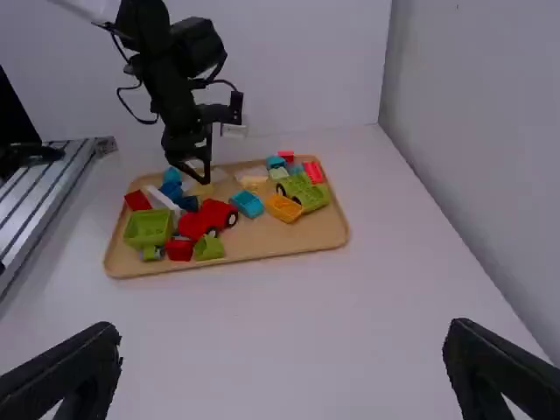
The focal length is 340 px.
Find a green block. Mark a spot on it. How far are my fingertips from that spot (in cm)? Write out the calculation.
Where the fingertips would meet: at (283, 339), depth ≈ 9.5 cm
Green block: at (208, 248), depth ≈ 50.0 cm
Ahead = object depth - fingertip depth = 50.0 - 9.5 = 40.5 cm
Right of the fingertips ≈ -10.6 cm
Down from the fingertips ≈ 1.6 cm
Distance = √(ahead² + right² + down²) = √(40.5² + (-10.6)² + 1.6²) = 41.9 cm
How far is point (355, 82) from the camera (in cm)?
76.9
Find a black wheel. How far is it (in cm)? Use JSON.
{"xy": [232, 218], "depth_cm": 56.8}
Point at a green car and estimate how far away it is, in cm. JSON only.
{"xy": [296, 187], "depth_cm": 60.8}
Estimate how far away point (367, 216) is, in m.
0.579
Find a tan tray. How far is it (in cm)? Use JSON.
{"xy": [263, 236], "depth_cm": 55.0}
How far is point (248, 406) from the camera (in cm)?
35.8
